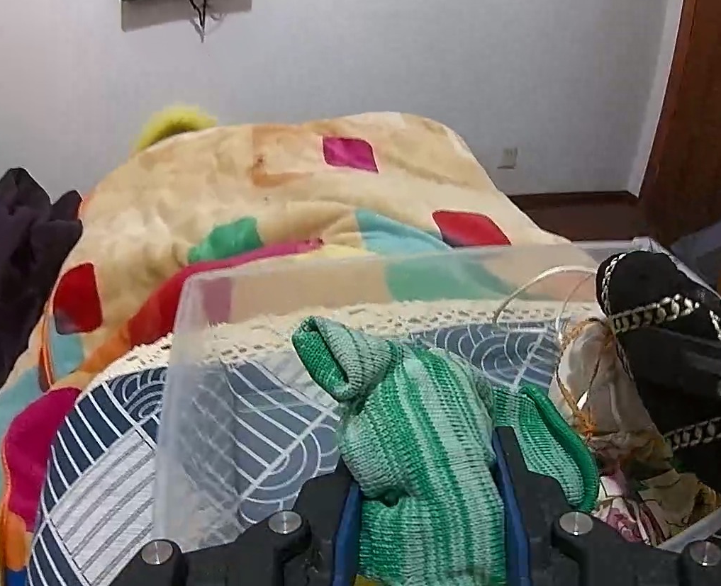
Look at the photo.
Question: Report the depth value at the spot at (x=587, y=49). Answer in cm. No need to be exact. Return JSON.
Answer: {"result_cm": 148}

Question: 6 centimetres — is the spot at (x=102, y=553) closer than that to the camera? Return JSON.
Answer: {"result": false}

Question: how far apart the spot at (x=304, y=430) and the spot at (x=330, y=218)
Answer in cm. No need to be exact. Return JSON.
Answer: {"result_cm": 31}

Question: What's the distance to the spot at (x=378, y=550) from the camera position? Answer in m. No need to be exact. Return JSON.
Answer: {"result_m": 0.08}

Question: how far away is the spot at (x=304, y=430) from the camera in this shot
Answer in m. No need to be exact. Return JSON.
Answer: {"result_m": 0.20}

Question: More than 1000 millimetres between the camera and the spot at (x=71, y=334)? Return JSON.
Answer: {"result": false}

